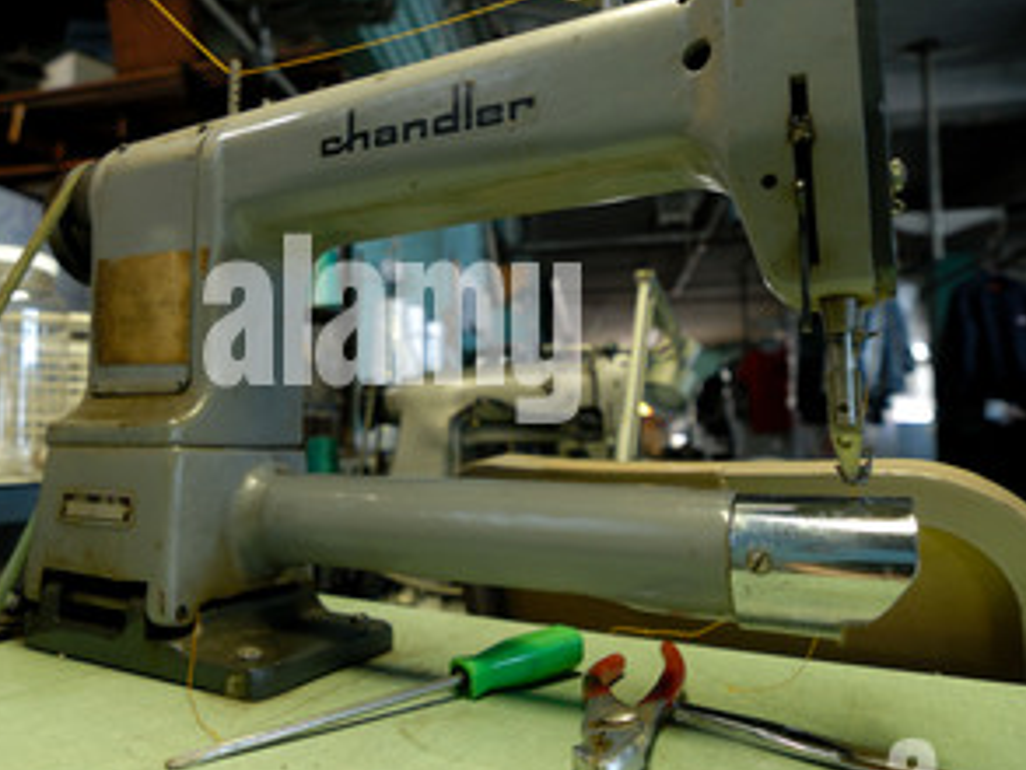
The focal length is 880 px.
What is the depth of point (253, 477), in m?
0.468
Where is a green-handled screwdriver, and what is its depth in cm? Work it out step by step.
Location: (463, 680)
Edges: (169, 768), (579, 642)
Span in the image = sqrt((579 - 169)^2 + (768 - 642)^2) = 429 px
Actual span ≈ 19.2 cm
Distance = focal length * actual span / span in the image = 880 * 19.2 / 429 = 39.4 cm
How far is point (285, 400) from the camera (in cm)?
50.4
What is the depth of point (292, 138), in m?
0.459
